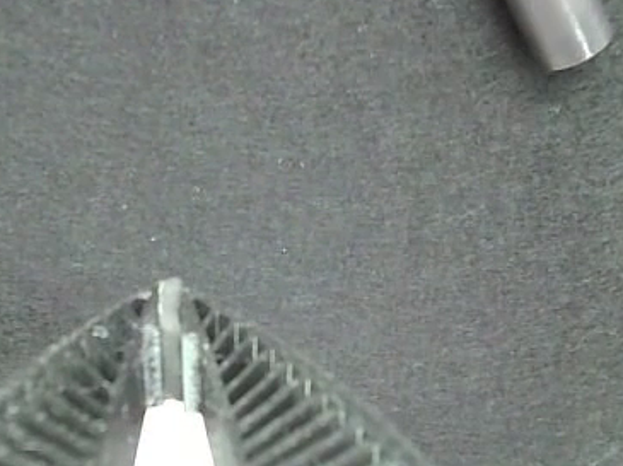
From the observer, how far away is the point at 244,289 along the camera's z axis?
0.685 feet

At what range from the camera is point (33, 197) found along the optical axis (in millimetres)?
192

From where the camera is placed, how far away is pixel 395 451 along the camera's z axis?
0.096 meters

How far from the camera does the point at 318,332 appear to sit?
0.711 ft

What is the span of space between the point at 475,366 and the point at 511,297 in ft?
0.078

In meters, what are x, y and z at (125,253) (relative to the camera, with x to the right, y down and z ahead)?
(-0.049, 0.005, 0.201)

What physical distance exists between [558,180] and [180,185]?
96 mm

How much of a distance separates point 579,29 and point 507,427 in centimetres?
11.9

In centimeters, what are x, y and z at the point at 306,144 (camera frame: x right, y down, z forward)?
(-0.1, -2.2, 19.2)

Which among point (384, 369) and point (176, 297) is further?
point (384, 369)

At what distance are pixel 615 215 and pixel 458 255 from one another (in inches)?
1.60

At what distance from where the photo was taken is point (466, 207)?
20.3 cm

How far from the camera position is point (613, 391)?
9.22 inches

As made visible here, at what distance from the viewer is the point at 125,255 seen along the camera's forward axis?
202mm

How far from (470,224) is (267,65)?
2.66 inches

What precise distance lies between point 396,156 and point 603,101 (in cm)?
5.1

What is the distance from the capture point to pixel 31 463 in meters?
0.090

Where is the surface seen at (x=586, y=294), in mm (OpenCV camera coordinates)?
(74, 16, 217)

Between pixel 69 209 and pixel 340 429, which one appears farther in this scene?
pixel 69 209

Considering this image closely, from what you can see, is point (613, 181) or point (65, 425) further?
point (613, 181)

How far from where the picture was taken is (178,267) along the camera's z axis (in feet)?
0.670
